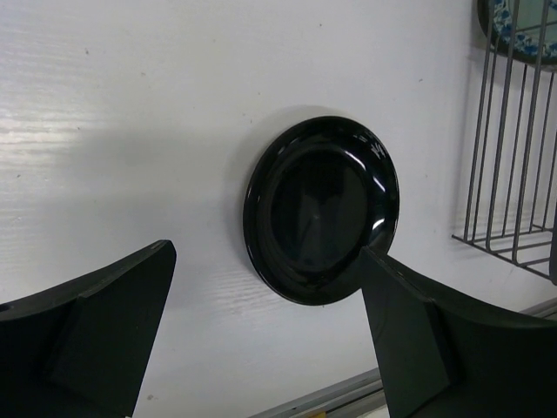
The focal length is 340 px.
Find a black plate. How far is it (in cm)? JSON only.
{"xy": [322, 196], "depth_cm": 27.7}
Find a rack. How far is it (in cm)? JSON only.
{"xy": [509, 215], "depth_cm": 43.0}
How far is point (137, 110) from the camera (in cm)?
20.7
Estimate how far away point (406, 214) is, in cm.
33.8
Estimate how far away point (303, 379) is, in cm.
30.3
